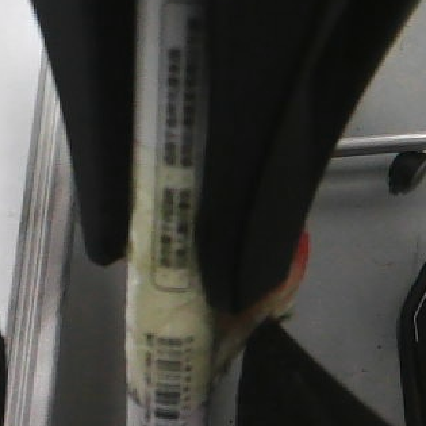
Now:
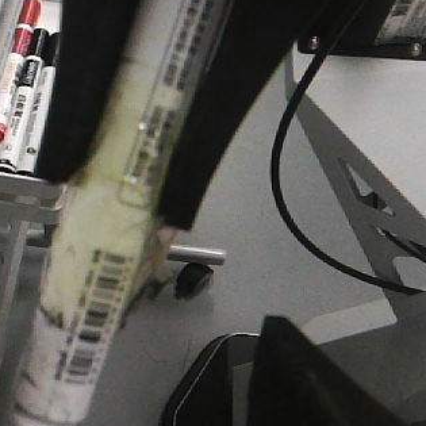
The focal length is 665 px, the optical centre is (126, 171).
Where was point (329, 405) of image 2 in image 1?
on the gripper
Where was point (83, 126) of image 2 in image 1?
moved
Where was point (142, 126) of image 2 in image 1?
moved
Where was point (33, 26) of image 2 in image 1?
out of view
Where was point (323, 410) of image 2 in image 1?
on the gripper
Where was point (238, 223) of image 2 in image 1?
out of view
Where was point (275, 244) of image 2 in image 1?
out of view
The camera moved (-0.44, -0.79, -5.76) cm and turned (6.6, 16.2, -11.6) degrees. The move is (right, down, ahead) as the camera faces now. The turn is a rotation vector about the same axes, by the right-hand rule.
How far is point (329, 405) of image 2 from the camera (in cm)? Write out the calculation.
Match in image 1: it moves with the camera, so can't triangulate
Depth by eye ≈ 8.4 cm
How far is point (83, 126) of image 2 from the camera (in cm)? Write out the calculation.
Match in image 1: it moved, so can't triangulate
Depth by eye ≈ 9.6 cm
